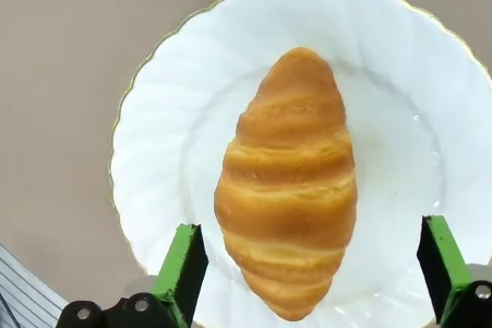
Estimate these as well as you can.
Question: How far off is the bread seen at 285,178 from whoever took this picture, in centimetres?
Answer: 16.7 cm.

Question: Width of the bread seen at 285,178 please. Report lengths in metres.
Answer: 0.064 m.

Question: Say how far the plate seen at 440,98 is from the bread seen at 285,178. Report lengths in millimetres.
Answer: 86 mm.

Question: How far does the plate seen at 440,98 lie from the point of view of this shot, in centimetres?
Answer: 18.5 cm.

